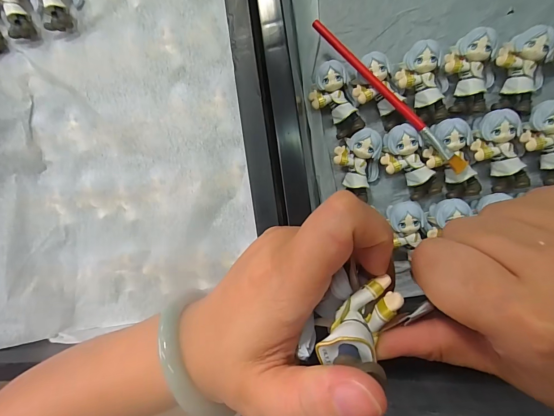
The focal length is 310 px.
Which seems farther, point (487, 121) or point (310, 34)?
point (310, 34)

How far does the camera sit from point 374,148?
0.836 feet

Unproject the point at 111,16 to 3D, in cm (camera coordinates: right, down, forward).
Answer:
(-15.3, -17.7, 28.8)

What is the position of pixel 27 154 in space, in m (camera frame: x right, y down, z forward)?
(-0.240, -0.051, 0.300)

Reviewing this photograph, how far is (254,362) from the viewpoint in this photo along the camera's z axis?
0.11 metres

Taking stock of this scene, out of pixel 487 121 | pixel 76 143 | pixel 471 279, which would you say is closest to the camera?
pixel 471 279

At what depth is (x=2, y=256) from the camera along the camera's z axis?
283mm

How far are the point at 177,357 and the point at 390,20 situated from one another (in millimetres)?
298

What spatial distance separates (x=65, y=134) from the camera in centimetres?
29.9

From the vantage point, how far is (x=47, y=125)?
30.0 centimetres

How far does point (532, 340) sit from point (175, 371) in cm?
13.2

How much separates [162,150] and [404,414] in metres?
0.26

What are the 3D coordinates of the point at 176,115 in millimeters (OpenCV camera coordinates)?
(-87, -81, 271)

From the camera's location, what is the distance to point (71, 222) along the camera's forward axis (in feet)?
1.01

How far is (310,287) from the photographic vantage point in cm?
10.8

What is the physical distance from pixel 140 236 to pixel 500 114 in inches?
12.56

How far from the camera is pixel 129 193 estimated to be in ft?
0.96

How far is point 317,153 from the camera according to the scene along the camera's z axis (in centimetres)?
26.9

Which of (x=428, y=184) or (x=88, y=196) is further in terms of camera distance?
(x=88, y=196)

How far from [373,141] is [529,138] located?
116 millimetres

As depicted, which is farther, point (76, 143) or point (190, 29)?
point (76, 143)

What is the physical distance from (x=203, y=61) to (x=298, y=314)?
9.57 inches

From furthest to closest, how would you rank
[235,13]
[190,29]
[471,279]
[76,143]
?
[76,143] > [190,29] > [235,13] > [471,279]
